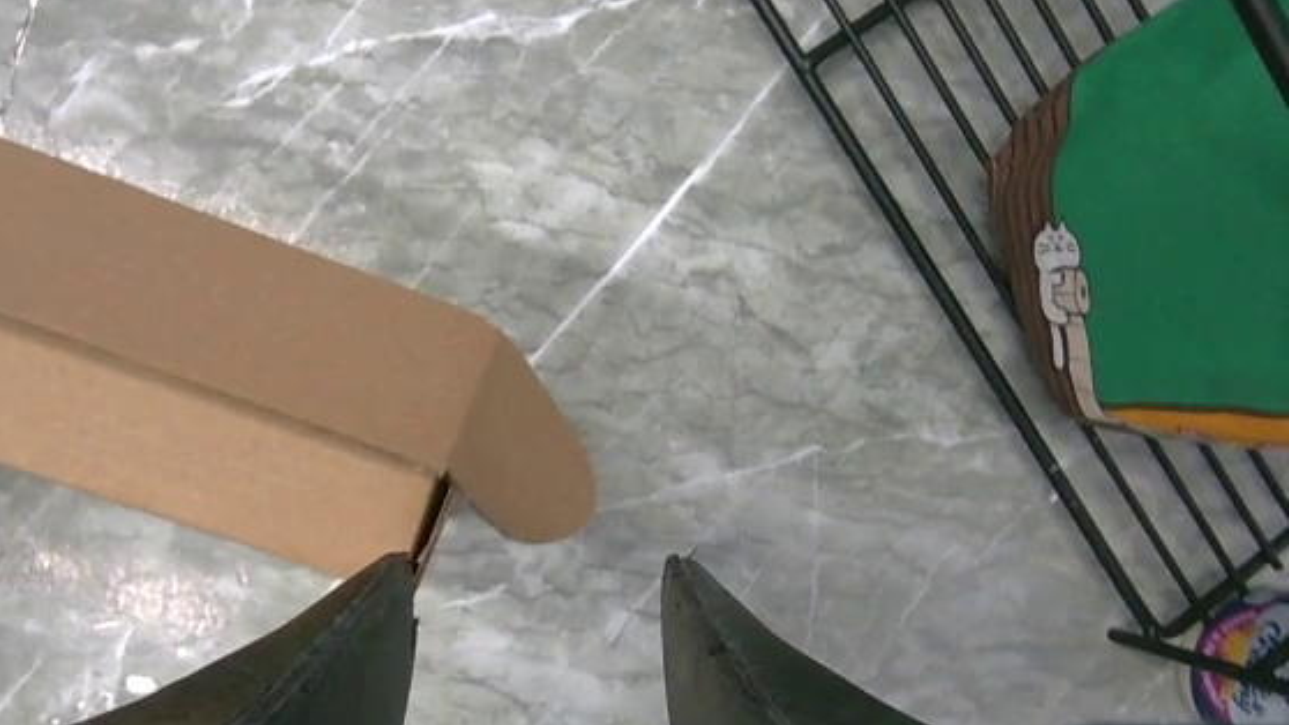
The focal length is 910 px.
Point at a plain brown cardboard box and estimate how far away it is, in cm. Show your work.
Location: (24, 310)
Edges: (123, 502), (226, 225)
Span in the image = sqrt((226 - 123)^2 + (502 - 225)^2) = 296 px
True span ≈ 5.5 cm
Depth = focal length * true span / span in the image = 910 * 5.5 / 296 = 16.9 cm
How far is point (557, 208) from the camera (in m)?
0.27
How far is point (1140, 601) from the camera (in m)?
0.28
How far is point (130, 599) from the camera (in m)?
0.26
